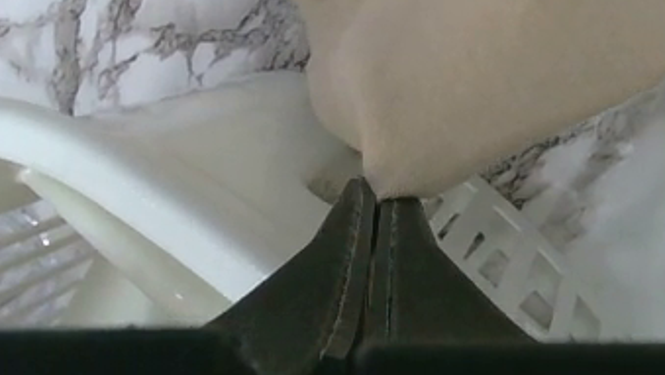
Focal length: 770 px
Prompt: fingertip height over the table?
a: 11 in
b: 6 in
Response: b

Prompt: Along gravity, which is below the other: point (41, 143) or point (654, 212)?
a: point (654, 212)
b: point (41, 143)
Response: a

